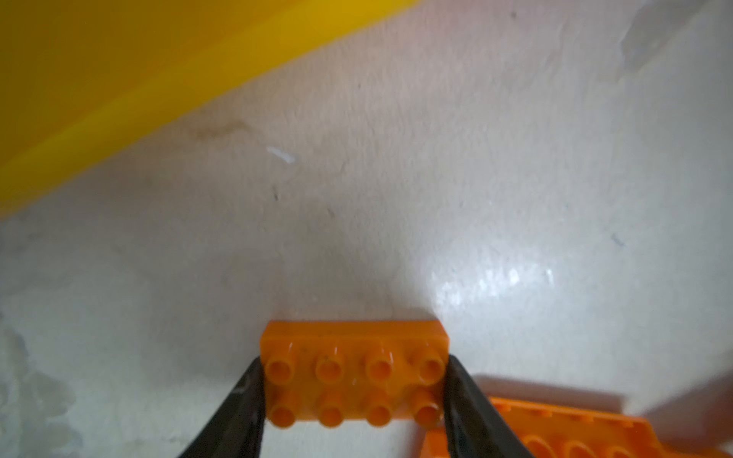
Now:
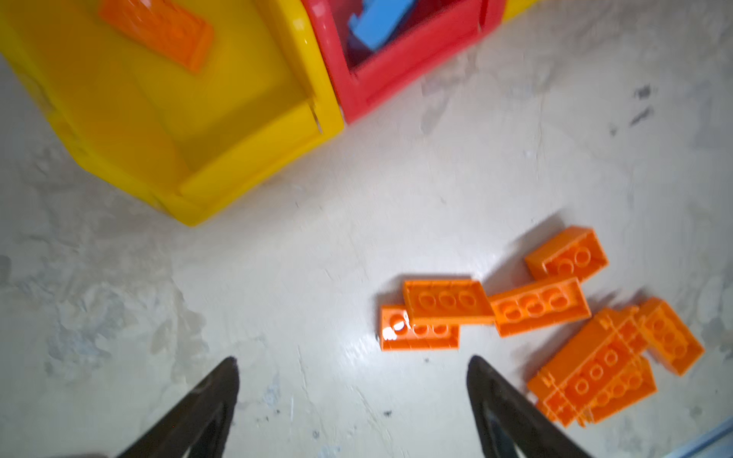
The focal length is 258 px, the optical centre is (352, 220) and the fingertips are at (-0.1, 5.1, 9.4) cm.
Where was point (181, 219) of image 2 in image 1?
out of view
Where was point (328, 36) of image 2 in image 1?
out of view
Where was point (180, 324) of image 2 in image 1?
[23, 394]
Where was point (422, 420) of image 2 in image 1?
out of view
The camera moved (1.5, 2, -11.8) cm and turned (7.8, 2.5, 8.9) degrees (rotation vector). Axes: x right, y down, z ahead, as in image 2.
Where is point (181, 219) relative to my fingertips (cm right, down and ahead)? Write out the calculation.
Match in image 1: out of view, so can't triangulate
Depth ≈ 15.9 cm
Right of the camera = (x − centre x) × depth / focal length = (181 − 352) × 15.9 / 258 = -10.5 cm
Down from the camera = (y − centre y) × depth / focal length = (219 − 220) × 15.9 / 258 = -0.1 cm
From the fingertips = (right, down, depth) − fingertips = (-10.5, -0.1, 15.9) − (-0.1, 5.1, 9.4) = (-10.4, -5.2, 6.5) cm
Between the fingers? no
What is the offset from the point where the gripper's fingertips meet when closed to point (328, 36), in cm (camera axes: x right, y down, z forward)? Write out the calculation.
Match in image 1: out of view, so can't triangulate
Depth ≈ 12.5 cm
Right of the camera ≈ -1.1 cm
Down from the camera ≈ -8.4 cm
From the fingertips = (right, down, depth) − fingertips = (-1.1, -8.4, 12.5) − (-0.1, 5.1, 9.4) = (-1.0, -13.5, 3.1) cm
Between the fingers? no
